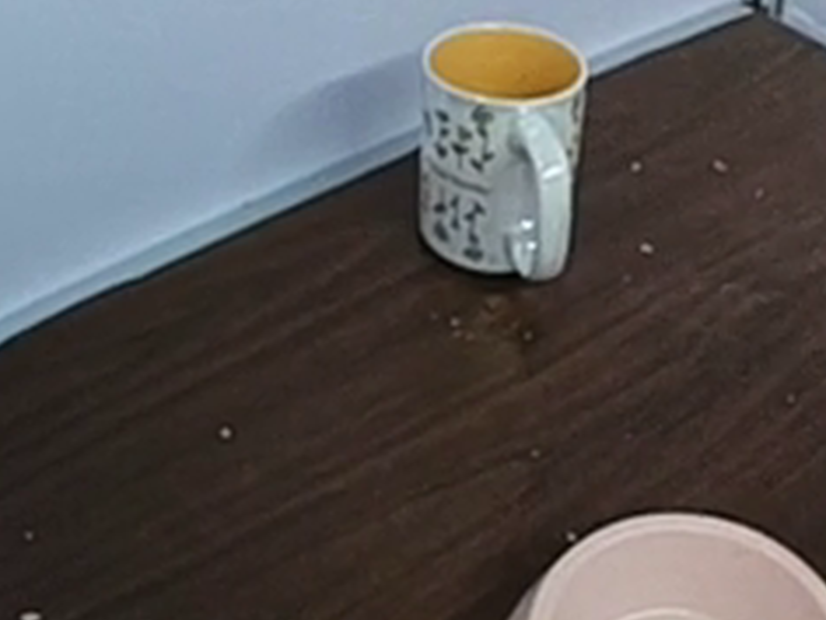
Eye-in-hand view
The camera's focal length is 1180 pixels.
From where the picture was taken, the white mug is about 566mm away.
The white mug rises 120mm from the tabletop.
